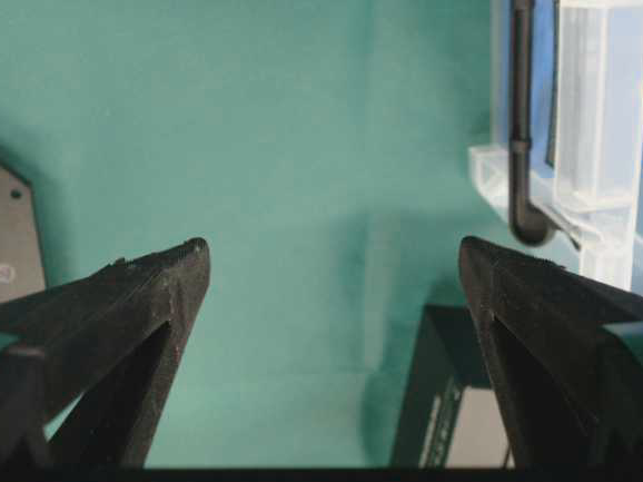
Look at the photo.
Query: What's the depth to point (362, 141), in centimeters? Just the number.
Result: 39.1
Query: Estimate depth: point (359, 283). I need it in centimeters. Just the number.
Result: 42.4
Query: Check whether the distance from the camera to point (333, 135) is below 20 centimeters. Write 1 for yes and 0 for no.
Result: 0
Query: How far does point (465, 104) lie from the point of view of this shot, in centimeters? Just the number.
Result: 39.0
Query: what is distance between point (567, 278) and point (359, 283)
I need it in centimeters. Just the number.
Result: 29.9
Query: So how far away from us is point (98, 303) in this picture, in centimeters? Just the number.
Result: 11.5
